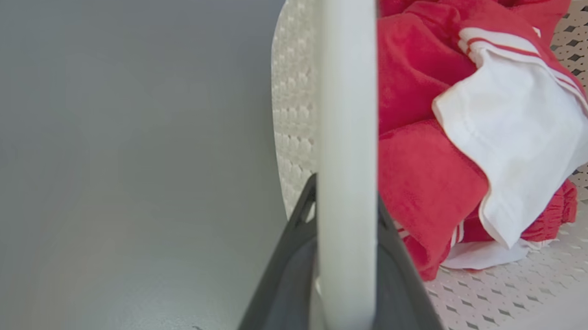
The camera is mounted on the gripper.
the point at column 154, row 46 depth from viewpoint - 9.0 in
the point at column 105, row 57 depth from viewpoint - 8.6 in
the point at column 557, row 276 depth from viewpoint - 6.7 in
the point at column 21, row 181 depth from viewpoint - 8.1 in
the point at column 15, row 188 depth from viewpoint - 8.1 in
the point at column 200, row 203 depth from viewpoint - 10.0 in
